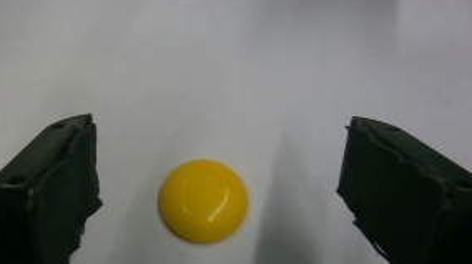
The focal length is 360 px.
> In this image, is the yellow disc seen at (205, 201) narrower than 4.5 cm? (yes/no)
yes
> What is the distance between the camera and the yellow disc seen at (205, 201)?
11.7 cm
